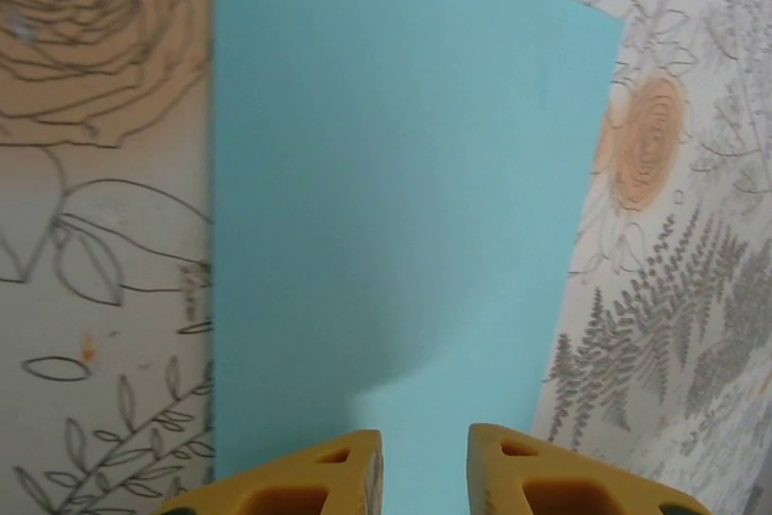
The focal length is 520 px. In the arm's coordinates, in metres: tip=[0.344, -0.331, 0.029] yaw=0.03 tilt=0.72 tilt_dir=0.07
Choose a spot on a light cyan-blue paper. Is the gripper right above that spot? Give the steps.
Light cyan-blue paper: pixel (410, 93)
Spot straight below the gripper: (364, 402)
Offset right in the picture ~ 0.014 m
Offset up in the picture ~ 0.060 m
Picture right, in the arm's axes = (cos(yaw), sin(yaw)) = (cos(0.03), sin(0.03)) = (1.000, 0.030)
Picture up, in the arm's axes = (-sin(yaw), cos(yaw)) = (-0.030, 1.000)
Move = offset right * picture right + offset up * picture up = 0.014 * (1.000, 0.030) + 0.060 * (-0.030, 1.000) = (0.012, 0.060) m
Target = tip + move = (0.344, -0.331) + (0.012, 0.060) = (0.356, -0.271) m
Length of the move = sqrt(0.012**2 + 0.060**2) = 0.061 m
Lined up (within 0.02 m)? 0.061 >= 0.02, so no
